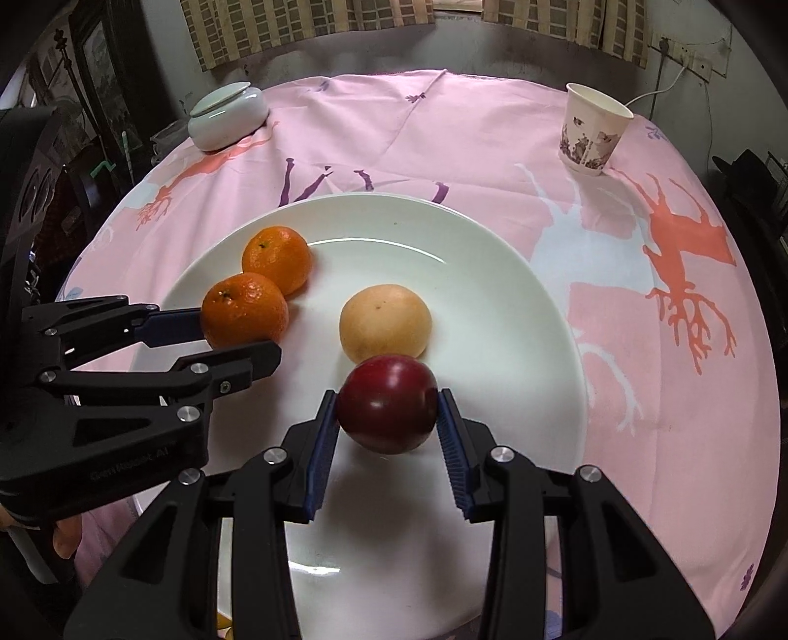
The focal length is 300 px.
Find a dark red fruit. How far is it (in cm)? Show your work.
Position in the image: (387, 403)
Edges: (337, 404), (437, 404)
Size in the image = 437 - 337 = 100 px
Actual size: about 3.7 cm
Depth = focal length * actual size / size in the image = 300 * 3.7 / 100 = 11.1 cm
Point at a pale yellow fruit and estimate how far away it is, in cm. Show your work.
Position in the image: (384, 318)
Edges: (339, 327), (430, 317)
Size in the image = sqrt((430 - 339)^2 + (327 - 317)^2) = 92 px
Actual size: about 4.4 cm
Depth = focal length * actual size / size in the image = 300 * 4.4 / 92 = 14.3 cm
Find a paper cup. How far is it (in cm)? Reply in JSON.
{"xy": [597, 121], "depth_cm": 17.7}
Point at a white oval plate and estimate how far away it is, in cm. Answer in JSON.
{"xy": [389, 560], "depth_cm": 10.8}
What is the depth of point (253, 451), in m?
0.141
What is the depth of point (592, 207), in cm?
20.4
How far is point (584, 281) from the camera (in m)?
0.171
